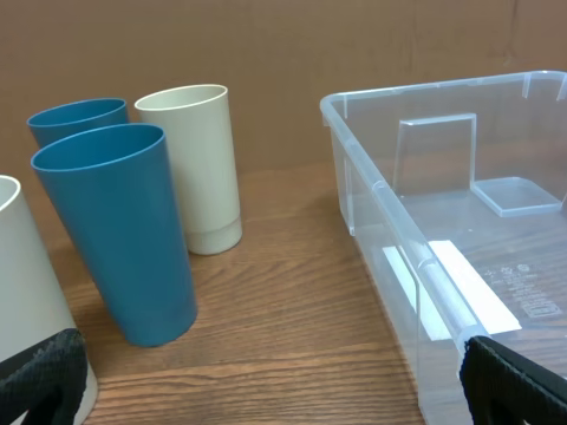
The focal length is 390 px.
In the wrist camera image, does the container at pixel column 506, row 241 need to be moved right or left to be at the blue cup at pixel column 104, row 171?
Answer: left
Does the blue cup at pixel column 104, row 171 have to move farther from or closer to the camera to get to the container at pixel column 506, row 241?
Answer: farther
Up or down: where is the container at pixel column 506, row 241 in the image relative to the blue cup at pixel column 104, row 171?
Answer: down
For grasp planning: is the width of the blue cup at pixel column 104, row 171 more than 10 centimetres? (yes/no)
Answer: no
